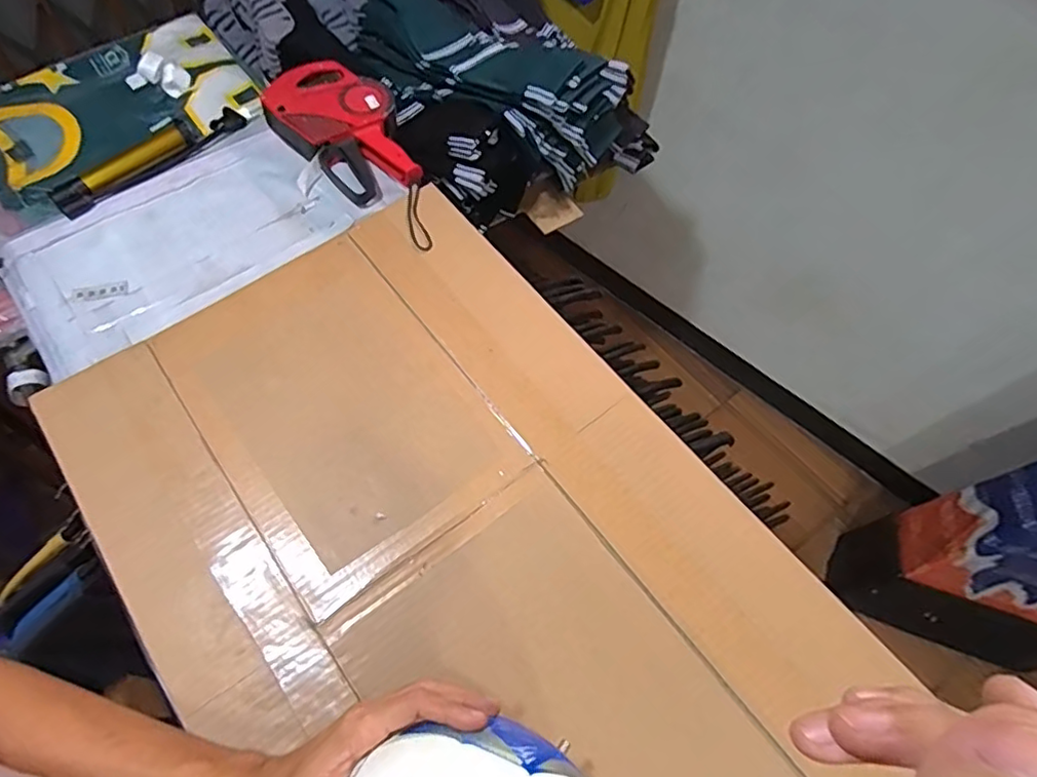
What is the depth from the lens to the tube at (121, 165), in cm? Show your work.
Edges: (56, 208), (185, 136)
Real size across the line of sight: about 18.4 cm
Size in pixels = sqrt((185 - 56)^2 + (208 - 136)^2) = 148 px
Focal length: about 600 px
Depth = focal length * real size / size in pixels = 600 * 18.4 / 148 = 74.6 cm
